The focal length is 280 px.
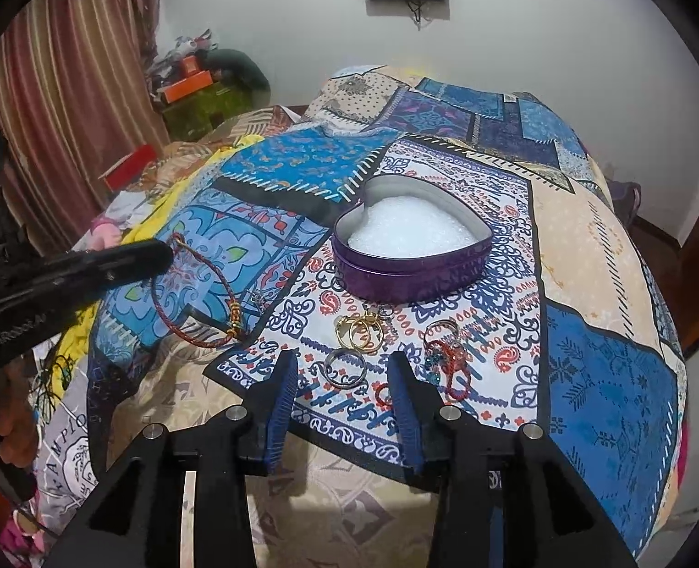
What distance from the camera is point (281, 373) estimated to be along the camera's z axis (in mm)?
99

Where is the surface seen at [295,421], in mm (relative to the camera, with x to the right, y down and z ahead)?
(-25, 64, 120)

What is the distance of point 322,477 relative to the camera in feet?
0.312

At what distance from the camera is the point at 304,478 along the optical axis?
94mm

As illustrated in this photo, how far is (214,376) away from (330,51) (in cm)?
169.6

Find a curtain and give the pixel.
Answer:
[73,101]

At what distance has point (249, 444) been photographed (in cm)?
6.4

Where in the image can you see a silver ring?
(345,369)

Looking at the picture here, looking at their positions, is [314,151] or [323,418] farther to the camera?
[314,151]

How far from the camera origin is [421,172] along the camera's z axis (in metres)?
0.262

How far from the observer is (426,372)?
136 millimetres

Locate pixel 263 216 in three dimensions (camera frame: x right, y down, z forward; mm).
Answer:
(-73, -58, 230)

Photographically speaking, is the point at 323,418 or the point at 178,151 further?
the point at 178,151

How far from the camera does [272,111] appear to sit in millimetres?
976

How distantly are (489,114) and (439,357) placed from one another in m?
0.746

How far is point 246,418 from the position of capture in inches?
2.82

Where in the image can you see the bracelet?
(196, 299)

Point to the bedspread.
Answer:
(599, 399)

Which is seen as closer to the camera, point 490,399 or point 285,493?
point 285,493

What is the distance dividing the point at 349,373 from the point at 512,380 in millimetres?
87

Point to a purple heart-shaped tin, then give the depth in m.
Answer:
(412, 243), 0.172 m

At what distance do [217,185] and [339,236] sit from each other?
190 mm
